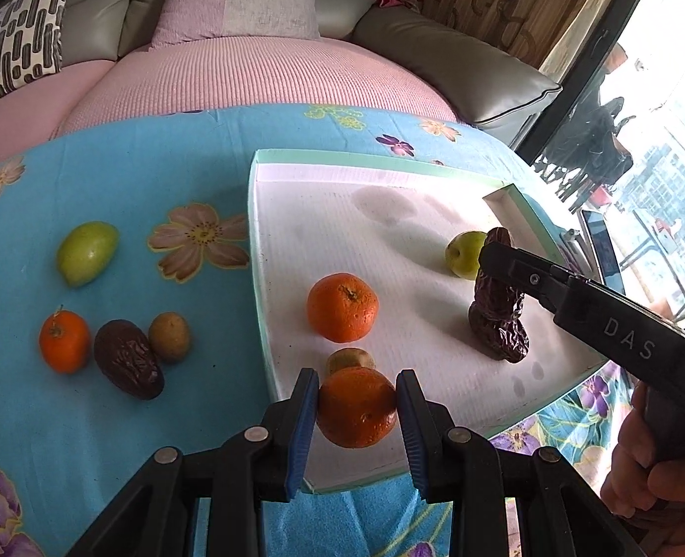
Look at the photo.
Input: How far into the scene is the dark brown date at pixel (x=128, y=365), counting from the camera in mm? Leave out the unit.
Output: 114
Input: Tell me whether the blue floral tablecloth at pixel (x=125, y=180) is closer to the camera than the round orange mandarin at pixel (x=357, y=413). Answer yes or no.
Output: No.
Input: How far into the scene is the spot at (x=468, y=307), counting from the camera in mm? Leave out the unit.
Output: 219
